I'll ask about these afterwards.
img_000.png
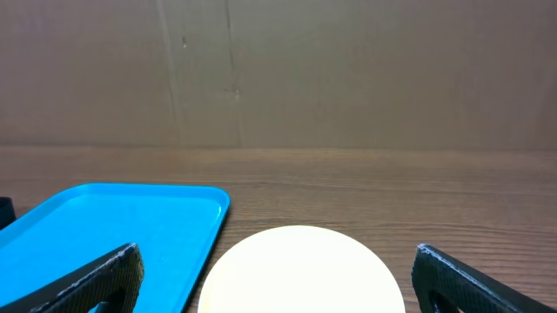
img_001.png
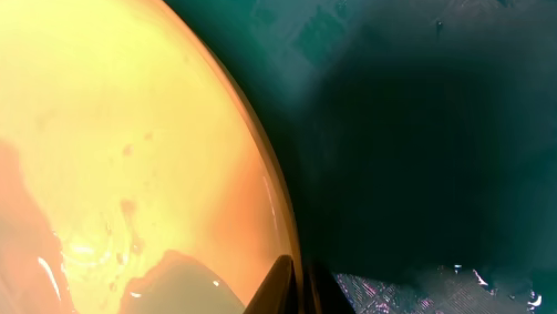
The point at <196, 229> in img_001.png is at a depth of 11.4 cm.
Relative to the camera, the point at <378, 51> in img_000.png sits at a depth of 54.4 cm.
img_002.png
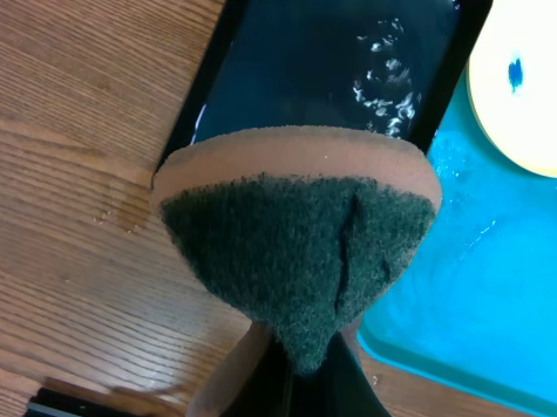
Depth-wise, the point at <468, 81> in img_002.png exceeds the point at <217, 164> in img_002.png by 24.8 cm.
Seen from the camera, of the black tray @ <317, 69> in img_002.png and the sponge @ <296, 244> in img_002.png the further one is the black tray.
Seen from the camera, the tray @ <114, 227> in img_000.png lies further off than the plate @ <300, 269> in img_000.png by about 9.6 cm.
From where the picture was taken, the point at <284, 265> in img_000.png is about 31.6 cm away.
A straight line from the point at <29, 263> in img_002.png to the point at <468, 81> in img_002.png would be 40.0 cm long.
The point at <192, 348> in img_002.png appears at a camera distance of 33.8 cm.
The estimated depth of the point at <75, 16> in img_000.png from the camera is 59.3 cm.
